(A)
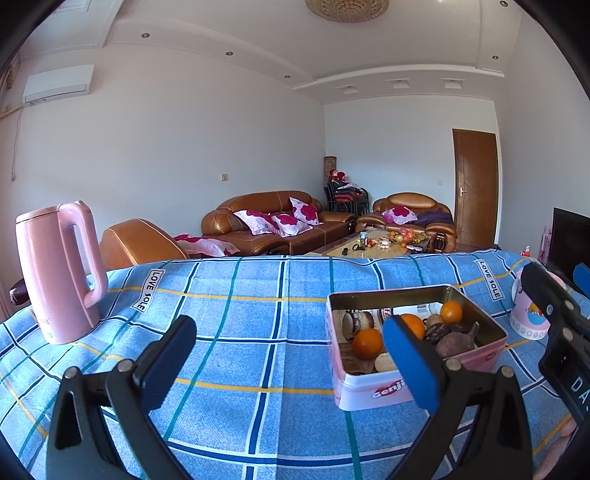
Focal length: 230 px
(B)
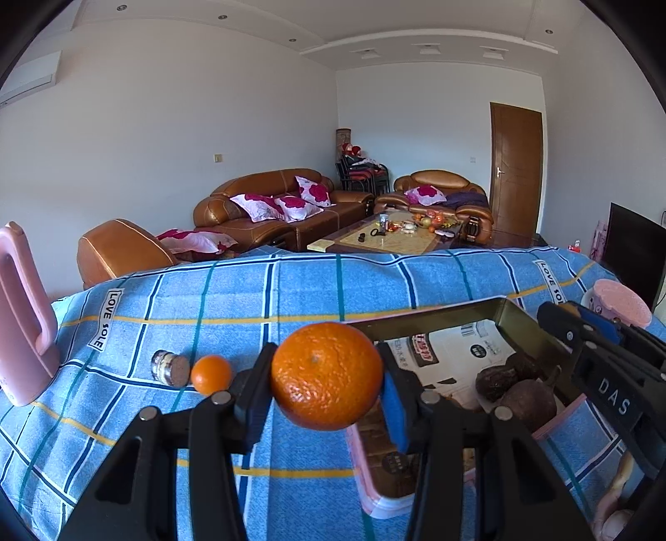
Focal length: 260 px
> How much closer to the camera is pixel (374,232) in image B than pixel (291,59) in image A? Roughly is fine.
0.76 m
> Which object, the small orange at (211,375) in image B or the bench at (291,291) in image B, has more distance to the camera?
The bench
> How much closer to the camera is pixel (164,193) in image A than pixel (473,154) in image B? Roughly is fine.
1.03 m
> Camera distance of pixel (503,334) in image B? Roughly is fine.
0.24 m
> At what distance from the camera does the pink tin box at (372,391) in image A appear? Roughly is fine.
0.15 m
